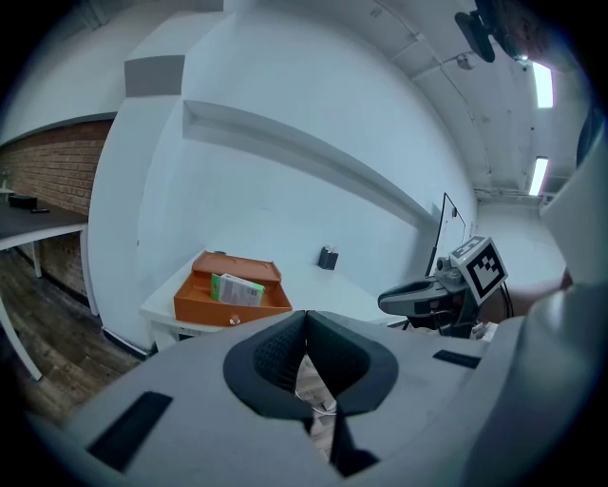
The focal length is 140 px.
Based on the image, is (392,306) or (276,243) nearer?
(392,306)

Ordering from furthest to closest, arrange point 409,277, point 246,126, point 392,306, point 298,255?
1. point 409,277
2. point 298,255
3. point 246,126
4. point 392,306

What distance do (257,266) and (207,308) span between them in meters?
0.206

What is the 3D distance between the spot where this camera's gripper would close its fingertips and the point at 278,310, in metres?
0.141

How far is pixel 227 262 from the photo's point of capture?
354 millimetres

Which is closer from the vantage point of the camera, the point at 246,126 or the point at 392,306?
the point at 392,306

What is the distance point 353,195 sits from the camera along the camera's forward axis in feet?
2.490

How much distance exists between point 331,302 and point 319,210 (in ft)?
1.562

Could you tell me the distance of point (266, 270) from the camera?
37.1cm

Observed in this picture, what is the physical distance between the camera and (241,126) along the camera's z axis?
0.498m

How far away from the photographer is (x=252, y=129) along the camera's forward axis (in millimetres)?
522

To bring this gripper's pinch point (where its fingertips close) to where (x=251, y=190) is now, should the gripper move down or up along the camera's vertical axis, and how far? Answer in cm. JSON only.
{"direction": "up", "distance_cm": 29.4}

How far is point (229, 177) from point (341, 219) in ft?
1.980

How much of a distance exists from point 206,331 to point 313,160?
752 millimetres

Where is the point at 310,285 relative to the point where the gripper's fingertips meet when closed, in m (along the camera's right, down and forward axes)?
(0.019, 0.098, 0.385)

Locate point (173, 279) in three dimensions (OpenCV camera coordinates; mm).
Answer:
(-306, 85, 267)

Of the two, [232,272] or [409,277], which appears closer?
[232,272]

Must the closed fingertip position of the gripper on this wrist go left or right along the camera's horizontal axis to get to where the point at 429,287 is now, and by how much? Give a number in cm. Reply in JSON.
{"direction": "right", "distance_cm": 16.8}

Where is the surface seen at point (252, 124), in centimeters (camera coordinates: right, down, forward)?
(-21.0, -50.0, 48.1)

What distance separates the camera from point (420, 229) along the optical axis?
1.009m

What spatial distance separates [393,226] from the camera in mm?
901

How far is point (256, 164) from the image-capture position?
0.589 meters

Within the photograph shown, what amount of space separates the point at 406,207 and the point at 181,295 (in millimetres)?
1243

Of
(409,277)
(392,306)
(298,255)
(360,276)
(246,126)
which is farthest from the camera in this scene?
(409,277)

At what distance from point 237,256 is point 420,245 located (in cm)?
141.6

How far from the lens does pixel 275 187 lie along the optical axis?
64.1 centimetres

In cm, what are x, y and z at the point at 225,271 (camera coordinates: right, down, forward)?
(-16.9, 6.3, 29.1)
